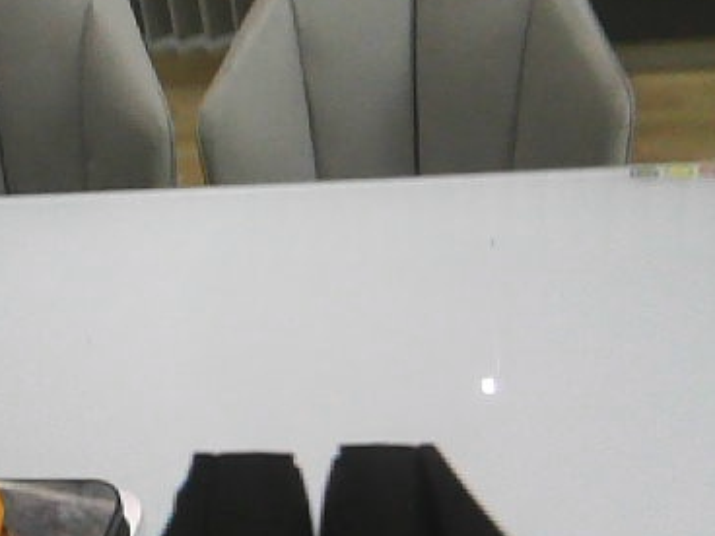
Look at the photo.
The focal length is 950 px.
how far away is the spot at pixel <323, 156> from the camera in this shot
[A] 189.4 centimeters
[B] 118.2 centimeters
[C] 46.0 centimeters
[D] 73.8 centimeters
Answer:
[B]
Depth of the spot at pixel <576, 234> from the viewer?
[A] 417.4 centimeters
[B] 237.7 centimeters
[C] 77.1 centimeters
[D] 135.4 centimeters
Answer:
[C]
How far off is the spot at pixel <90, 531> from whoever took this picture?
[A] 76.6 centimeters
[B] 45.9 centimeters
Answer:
[B]
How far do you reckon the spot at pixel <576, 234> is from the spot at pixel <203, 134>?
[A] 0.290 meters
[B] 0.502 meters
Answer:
[B]
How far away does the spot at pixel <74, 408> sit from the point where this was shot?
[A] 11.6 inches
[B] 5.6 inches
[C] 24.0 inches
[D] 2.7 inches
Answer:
[C]
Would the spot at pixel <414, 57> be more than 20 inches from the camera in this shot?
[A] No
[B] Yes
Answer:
[B]
